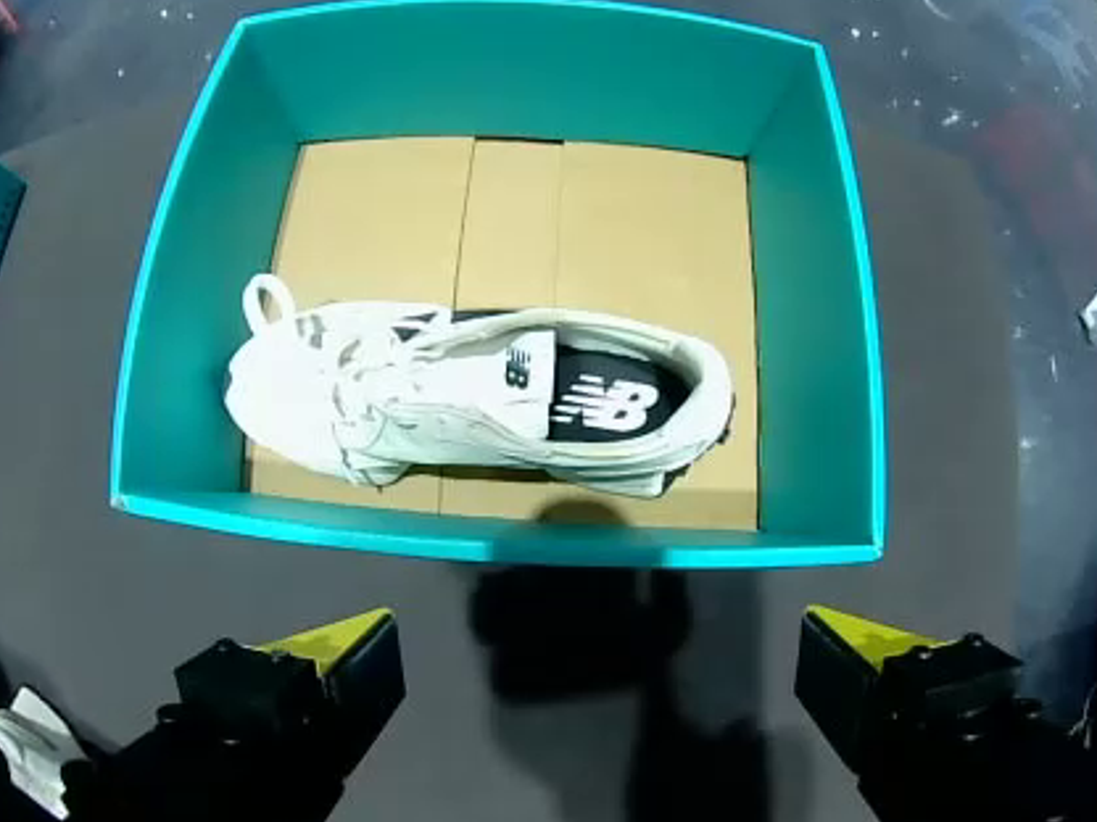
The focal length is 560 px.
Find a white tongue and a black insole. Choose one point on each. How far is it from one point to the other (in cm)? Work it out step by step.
White tongue: at (510, 380), depth ≈ 25.4 cm
Black insole: at (607, 399), depth ≈ 30.7 cm
Difference in the image plane ≈ 4.6 cm
Depth difference = 30.7 - 25.4 = 5.3 cm
Distance = √(difference in the image plane² + depth difference²) = √(4.6² + 5.3²) = 7.0 cm
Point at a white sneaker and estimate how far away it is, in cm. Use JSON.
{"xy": [362, 391], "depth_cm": 25.9}
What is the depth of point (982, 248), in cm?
43.2
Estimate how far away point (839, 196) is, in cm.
26.4
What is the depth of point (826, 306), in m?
0.283
